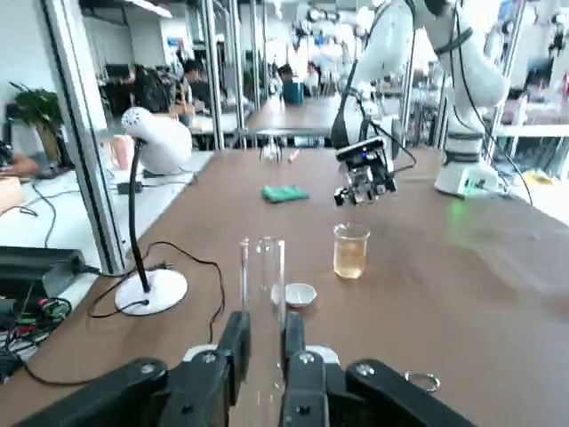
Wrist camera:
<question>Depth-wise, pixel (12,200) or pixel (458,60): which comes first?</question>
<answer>Pixel (458,60).</answer>
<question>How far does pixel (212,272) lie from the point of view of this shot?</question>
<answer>77cm.</answer>
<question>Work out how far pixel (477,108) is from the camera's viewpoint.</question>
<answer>106cm.</answer>
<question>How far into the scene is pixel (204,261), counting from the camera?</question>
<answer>82cm.</answer>
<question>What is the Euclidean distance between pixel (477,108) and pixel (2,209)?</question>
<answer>156cm.</answer>
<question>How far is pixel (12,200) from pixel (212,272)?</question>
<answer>89cm.</answer>
